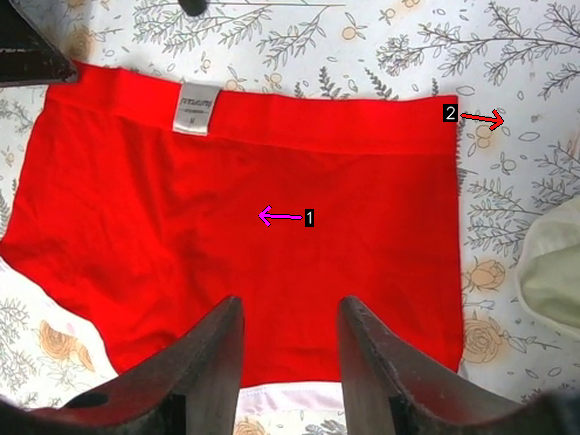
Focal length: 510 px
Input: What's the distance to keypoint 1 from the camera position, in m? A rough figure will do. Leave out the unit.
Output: 0.34
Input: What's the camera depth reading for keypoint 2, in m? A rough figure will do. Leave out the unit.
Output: 0.29
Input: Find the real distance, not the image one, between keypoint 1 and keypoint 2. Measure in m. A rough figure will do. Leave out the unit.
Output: 0.16
